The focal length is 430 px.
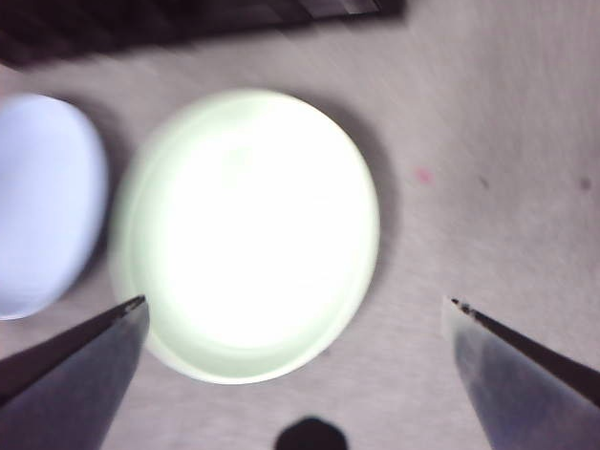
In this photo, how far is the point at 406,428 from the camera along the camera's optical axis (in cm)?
26.4

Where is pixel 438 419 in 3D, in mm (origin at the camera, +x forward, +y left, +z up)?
(258, -83, -117)

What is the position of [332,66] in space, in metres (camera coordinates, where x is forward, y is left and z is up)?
(0.317, -0.024, 0.117)

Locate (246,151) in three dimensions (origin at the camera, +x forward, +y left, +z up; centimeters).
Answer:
(33.2, 4.2, 5.7)

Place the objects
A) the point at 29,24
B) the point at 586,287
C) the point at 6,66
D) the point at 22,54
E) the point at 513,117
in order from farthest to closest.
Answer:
the point at 6,66 > the point at 22,54 > the point at 29,24 > the point at 513,117 > the point at 586,287

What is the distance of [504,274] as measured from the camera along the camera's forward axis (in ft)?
0.838

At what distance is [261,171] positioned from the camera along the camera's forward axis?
32.4cm

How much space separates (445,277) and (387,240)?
0.043m

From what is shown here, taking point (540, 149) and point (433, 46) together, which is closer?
point (540, 149)

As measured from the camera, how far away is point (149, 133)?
0.370 metres

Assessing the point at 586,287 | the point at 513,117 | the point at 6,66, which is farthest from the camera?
the point at 6,66

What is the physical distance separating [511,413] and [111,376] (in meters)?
0.096

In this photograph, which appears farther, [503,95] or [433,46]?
[433,46]

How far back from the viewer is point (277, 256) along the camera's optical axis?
1.016 ft

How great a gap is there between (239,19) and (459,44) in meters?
0.165

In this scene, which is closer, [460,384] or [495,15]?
[460,384]

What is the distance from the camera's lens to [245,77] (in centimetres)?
34.4

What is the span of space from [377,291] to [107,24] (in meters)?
0.308

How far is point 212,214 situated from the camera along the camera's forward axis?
1.098ft

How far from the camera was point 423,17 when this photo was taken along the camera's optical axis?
297mm

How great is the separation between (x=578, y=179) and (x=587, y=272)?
5.4 centimetres

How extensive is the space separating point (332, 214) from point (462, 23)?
0.503 ft

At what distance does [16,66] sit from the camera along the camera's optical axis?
0.437 m
